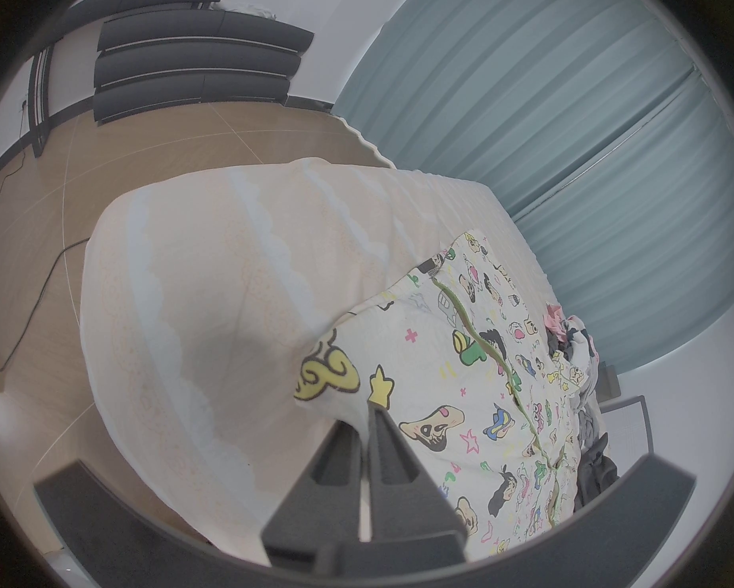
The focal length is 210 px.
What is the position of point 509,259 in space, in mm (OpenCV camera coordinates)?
(399, -98, 505)

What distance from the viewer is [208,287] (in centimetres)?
9.2

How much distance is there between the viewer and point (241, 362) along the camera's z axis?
8.6 cm

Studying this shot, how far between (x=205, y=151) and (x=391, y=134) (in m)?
1.296

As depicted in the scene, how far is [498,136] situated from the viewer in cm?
95.6

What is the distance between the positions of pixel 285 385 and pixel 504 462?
0.669 ft

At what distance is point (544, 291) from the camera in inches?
28.83

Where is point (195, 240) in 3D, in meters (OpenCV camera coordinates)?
(-0.100, -0.031, 0.097)

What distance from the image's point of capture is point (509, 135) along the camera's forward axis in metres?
0.912

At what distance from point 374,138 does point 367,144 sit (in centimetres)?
8.0

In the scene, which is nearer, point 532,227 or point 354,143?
point 532,227

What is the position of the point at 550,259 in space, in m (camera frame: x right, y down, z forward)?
(1.237, -0.238, 1.096)

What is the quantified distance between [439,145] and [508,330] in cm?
145.3

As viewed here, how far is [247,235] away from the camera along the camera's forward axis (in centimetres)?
11.8

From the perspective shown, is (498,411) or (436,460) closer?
(436,460)

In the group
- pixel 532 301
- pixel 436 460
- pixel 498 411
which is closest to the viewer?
pixel 436 460

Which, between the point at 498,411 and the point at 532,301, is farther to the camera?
the point at 532,301

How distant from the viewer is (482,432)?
134 millimetres

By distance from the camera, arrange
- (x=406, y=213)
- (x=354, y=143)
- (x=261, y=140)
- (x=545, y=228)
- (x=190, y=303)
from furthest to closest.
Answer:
(x=354, y=143)
(x=545, y=228)
(x=261, y=140)
(x=406, y=213)
(x=190, y=303)

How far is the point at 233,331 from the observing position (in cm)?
9.0

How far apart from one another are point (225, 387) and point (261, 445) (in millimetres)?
31

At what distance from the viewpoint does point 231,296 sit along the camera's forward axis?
97 millimetres

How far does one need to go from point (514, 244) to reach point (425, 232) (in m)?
0.662
